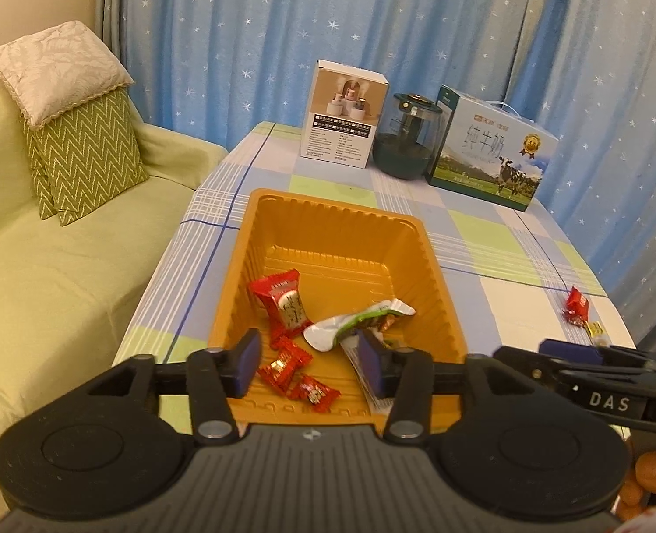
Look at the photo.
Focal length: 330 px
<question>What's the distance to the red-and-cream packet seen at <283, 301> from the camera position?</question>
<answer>11.4 in, roughly.</answer>
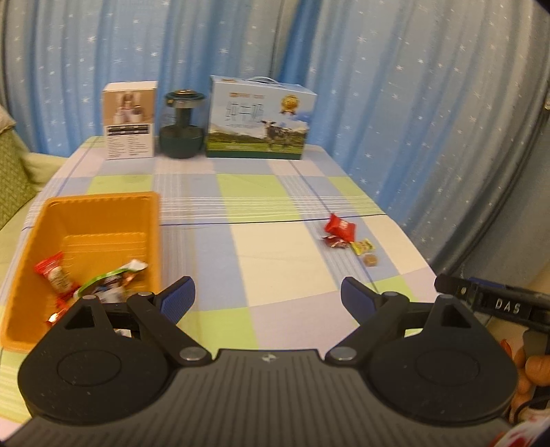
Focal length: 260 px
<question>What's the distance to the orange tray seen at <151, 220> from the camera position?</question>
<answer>13.5 in, roughly.</answer>
